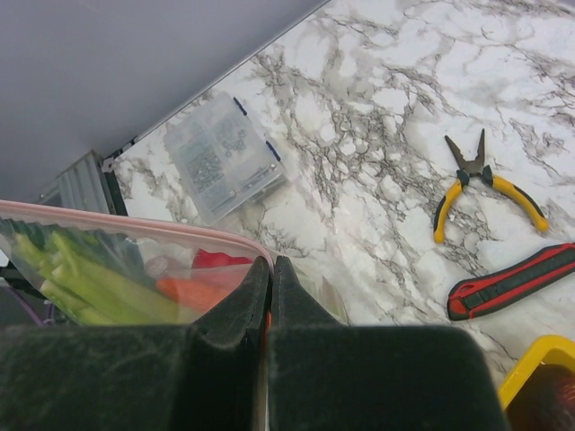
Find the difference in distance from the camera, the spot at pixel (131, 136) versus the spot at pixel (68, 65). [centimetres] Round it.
15
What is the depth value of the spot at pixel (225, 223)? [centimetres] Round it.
53
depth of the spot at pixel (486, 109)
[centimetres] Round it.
46
